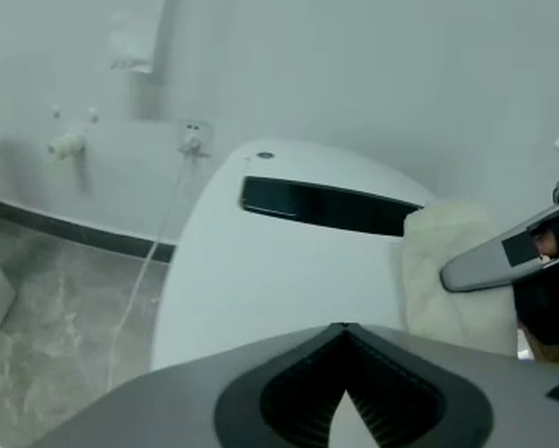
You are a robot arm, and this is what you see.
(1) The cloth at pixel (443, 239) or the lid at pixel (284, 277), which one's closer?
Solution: It looks like the cloth is nearer.
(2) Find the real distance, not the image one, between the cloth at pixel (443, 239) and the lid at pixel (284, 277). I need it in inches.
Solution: About 5.3 inches.
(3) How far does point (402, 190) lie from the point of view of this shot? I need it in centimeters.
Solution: About 30.5 centimeters from the camera.
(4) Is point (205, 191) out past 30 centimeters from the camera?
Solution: no
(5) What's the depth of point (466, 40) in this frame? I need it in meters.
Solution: Estimated at 0.307 meters.
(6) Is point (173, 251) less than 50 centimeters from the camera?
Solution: no
